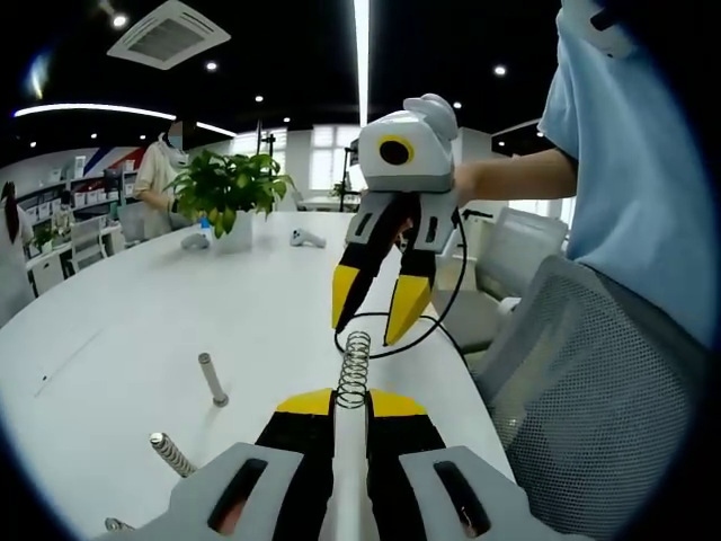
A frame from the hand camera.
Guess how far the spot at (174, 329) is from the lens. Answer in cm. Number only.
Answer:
27.8
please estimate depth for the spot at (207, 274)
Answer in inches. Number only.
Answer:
19.3
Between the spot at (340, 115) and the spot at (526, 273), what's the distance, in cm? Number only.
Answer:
501.1
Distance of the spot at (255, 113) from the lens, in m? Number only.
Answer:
3.833
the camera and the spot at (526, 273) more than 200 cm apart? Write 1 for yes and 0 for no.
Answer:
0
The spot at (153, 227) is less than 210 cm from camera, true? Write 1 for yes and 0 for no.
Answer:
1
